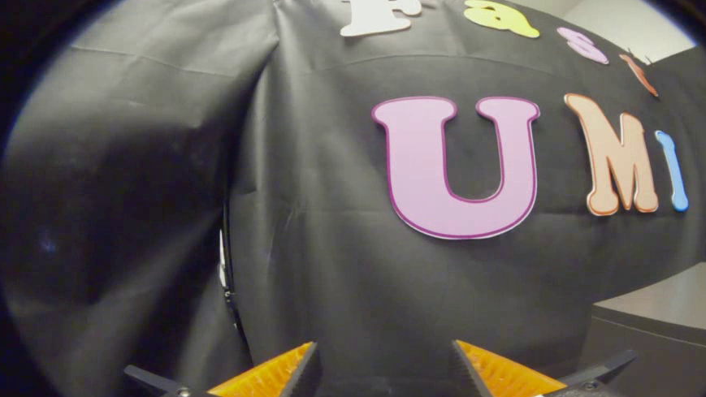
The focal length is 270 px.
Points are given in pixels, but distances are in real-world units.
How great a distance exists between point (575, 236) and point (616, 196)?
0.426ft

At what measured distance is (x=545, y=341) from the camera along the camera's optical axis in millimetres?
268

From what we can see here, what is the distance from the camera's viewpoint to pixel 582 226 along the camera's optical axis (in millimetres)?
290

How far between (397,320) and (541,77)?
0.525 meters

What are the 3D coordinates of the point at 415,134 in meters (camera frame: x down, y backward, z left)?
(-0.106, -0.358, -0.084)

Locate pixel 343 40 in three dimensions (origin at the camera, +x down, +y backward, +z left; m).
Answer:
(-0.351, -0.424, 0.032)

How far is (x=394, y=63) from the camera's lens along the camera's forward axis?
1.291 ft

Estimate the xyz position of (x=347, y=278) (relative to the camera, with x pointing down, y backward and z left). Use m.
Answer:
(0.119, -0.336, 0.009)

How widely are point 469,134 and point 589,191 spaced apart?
0.223m

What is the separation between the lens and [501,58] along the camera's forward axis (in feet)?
1.180

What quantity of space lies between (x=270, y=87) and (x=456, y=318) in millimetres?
517

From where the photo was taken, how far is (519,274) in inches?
11.84

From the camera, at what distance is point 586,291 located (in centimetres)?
26.8

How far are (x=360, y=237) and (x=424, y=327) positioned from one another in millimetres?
167

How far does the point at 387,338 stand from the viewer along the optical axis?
12.27 inches

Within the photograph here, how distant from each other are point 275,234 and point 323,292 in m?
0.121

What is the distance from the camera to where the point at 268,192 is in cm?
39.2

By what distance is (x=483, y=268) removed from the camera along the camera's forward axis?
313 mm
